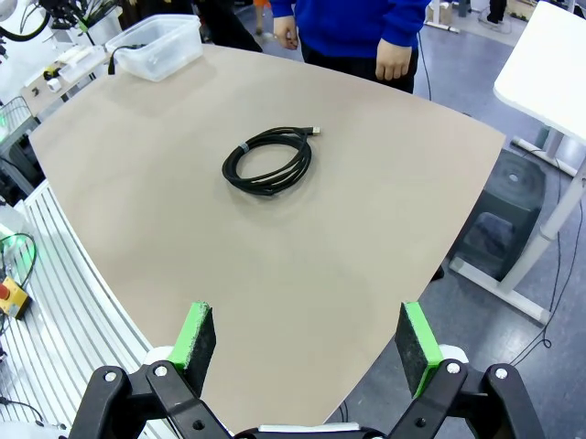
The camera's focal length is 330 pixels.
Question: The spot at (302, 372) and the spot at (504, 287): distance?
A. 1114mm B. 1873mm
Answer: A. 1114mm

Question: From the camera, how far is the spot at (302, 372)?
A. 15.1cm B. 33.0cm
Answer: B. 33.0cm

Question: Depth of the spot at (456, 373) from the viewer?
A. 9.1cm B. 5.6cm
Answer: A. 9.1cm

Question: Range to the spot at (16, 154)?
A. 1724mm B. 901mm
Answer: A. 1724mm

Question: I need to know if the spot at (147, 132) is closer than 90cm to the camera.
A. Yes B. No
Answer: A. Yes

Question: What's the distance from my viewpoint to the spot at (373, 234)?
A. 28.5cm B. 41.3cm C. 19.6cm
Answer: B. 41.3cm

